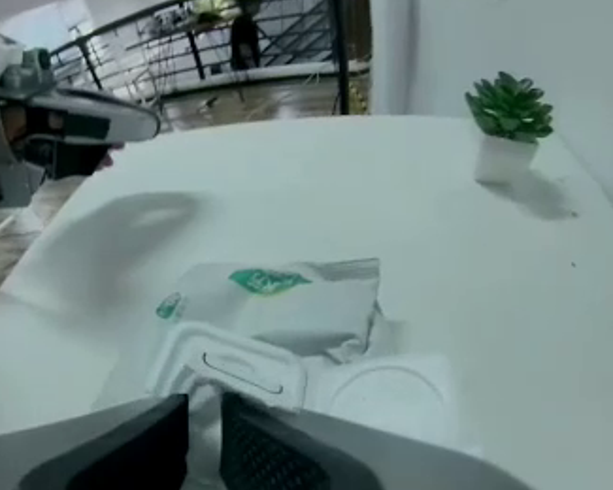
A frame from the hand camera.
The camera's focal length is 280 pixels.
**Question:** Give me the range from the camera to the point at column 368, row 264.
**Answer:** It's roughly 0.151 metres from the lens.

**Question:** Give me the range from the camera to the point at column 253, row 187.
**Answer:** It's roughly 0.249 metres from the lens.

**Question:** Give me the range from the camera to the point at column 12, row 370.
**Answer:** It's roughly 0.118 metres from the lens.

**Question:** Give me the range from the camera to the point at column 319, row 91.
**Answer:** It's roughly 2.374 metres from the lens.

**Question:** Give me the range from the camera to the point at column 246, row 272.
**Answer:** It's roughly 0.149 metres from the lens.

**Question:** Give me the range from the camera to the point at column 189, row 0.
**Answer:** It's roughly 1.977 metres from the lens.

